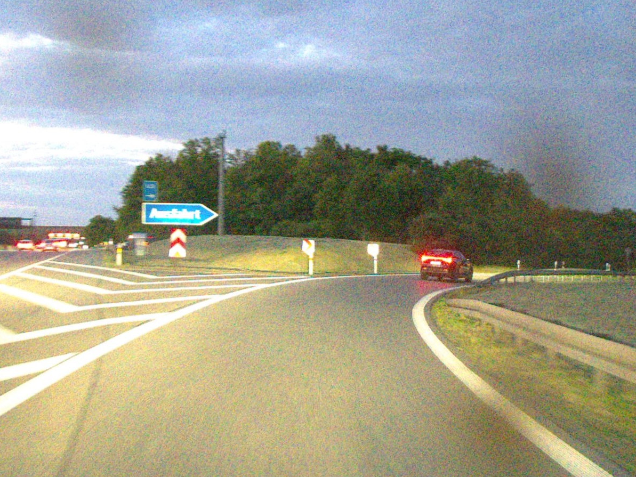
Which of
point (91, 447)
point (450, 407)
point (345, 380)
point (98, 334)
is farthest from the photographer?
point (98, 334)

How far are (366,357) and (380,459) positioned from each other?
18.4ft

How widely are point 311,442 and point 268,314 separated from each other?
1113 cm

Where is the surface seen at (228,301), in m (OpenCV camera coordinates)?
(-2.12, 1.41, 20.26)

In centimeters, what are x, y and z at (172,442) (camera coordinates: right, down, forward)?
(-108, 145, 635)

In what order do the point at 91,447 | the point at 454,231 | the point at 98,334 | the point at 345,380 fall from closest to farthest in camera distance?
the point at 91,447 → the point at 345,380 → the point at 98,334 → the point at 454,231

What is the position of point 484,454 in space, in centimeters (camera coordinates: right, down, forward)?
(125, 155, 654)

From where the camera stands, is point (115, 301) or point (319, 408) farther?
point (115, 301)

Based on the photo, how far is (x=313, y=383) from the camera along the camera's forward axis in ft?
30.5

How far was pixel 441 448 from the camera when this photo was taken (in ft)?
21.9

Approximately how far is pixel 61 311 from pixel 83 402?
8.76 metres

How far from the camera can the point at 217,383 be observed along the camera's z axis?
29.6ft

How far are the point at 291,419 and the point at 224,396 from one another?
1085 millimetres

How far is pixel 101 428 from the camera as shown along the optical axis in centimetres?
669

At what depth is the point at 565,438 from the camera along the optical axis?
719 cm

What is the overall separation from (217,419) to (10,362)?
12.6ft

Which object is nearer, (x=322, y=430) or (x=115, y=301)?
(x=322, y=430)

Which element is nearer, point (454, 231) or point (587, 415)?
point (587, 415)

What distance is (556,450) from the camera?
6761mm

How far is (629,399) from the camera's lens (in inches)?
348

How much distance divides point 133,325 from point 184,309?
10.5ft

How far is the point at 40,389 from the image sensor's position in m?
8.27

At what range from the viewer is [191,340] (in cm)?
1251
